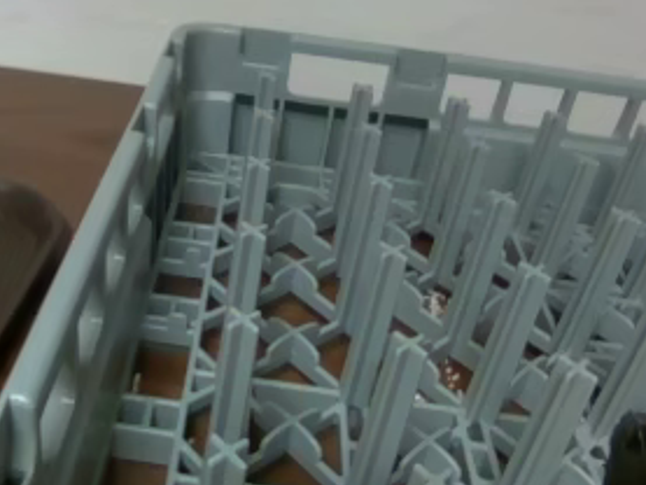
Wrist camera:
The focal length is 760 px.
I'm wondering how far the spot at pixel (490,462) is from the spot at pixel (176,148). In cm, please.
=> Around 22.7 cm
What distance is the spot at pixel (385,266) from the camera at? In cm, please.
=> Around 29.2 cm
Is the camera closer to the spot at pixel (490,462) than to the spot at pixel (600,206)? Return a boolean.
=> True
